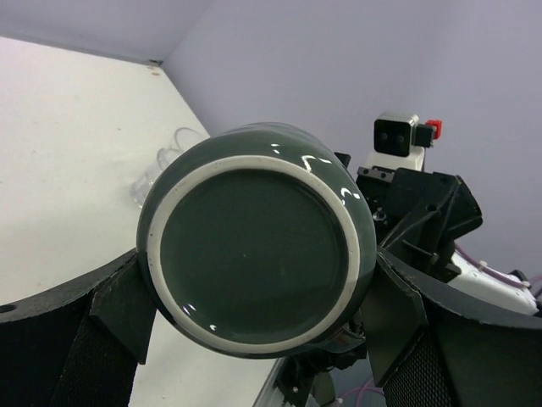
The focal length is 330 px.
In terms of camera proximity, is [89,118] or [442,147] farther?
[442,147]

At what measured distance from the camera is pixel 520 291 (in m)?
0.457

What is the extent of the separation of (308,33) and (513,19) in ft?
1.357

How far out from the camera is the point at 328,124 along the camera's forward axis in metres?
0.811

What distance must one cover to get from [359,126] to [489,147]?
0.283 meters

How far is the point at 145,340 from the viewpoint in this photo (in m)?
0.120

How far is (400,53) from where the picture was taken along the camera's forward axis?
721mm

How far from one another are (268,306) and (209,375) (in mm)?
423

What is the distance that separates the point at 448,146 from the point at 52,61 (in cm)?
80.3

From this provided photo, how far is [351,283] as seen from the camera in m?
0.104

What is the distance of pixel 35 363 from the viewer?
6.6 cm

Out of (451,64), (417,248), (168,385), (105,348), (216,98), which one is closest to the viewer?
(105,348)

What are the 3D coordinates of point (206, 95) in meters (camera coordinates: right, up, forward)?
(-0.192, 0.303, 0.901)

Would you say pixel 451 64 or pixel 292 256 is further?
pixel 451 64

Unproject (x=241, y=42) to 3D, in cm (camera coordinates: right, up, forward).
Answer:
(-8.8, 41.5, 83.4)

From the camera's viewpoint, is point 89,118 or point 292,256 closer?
point 292,256

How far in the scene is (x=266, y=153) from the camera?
96 millimetres

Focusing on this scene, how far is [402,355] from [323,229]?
0.041m

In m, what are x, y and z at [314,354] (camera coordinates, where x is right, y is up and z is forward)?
(0.068, -0.263, 0.585)

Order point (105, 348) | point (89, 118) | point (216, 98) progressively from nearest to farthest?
point (105, 348), point (89, 118), point (216, 98)

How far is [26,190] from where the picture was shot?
1.348 feet

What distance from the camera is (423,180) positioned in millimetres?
309

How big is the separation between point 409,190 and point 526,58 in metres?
0.573
